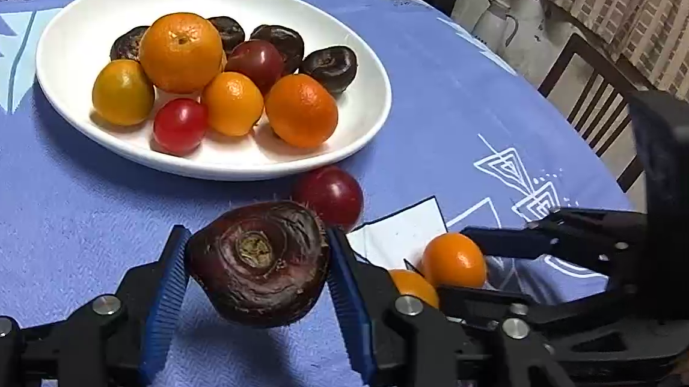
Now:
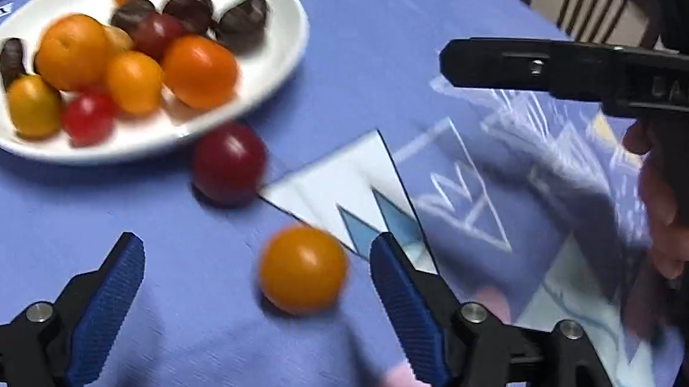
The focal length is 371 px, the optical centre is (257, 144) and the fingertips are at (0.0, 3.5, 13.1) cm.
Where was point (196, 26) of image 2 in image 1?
[286, 61]
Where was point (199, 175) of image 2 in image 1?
[301, 208]
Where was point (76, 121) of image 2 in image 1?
[167, 123]
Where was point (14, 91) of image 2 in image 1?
[111, 70]
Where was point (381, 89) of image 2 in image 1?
[437, 161]
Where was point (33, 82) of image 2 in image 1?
[132, 68]
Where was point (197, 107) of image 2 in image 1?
[292, 144]
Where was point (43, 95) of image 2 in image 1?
[138, 85]
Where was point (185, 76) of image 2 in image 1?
[292, 110]
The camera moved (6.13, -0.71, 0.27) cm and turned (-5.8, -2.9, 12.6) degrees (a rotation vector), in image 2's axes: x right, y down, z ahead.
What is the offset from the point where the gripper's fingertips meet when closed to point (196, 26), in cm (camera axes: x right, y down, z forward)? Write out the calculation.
In image 1: (286, 61)
Lens distortion: small
Without the rotation = (286, 61) rotated by (5.8, 2.9, -12.6) degrees = (282, 14)
Disparity in x = 282 − 196 = 86 px
Pixels from centre = 282 − 257 = 25 px
Depth = (focal length × move right − pixels from centre × move ahead) / disparity = (371 × 6.13 − 25 × 0.27) / 86 = (2274.23 − 6.75) / 86 = 2267.48 / 86 = 26.4 cm
Right of the camera ≈ -4.5 cm
Down from the camera ≈ -8.8 cm
Offset = (right, down, depth) − fingertips = (-4.5, -8.8, 26.4) − (0.0, 3.5, 13.1) = (-4.5, -12.3, 13.3) cm
If I closed now, would that point be between the fingertips? no
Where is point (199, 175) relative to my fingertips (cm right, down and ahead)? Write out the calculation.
In image 1: (301, 208)
Lens distortion: small
Without the rotation = (301, 208) rotated by (5.8, 2.9, -12.6) degrees = (328, 157)
Disparity in x = 328 − 199 = 129 px
Pixels from centre = 328 − 257 = 71 px
Depth = (focal length × move right − pixels from centre × move ahead) / disparity = (371 × 6.13 − 71 × 0.27) / 129 = (2274.23 − 19.17) / 129 = 2255.06 / 129 = 17.5 cm
Right of the camera = (x − centre x) × depth / focal length = (199 − 257) × 17.5 / 371 = -2.7 cm
Down from the camera = (y − centre y) × depth / focal length = (175 − 144) × 17.5 / 371 = 1.5 cm
Offset = (right, down, depth) − fingertips = (-2.7, 1.5, 17.5) − (0.0, 3.5, 13.1) = (-2.7, -2.0, 4.4) cm
If I closed now, would that point be between the fingertips? no
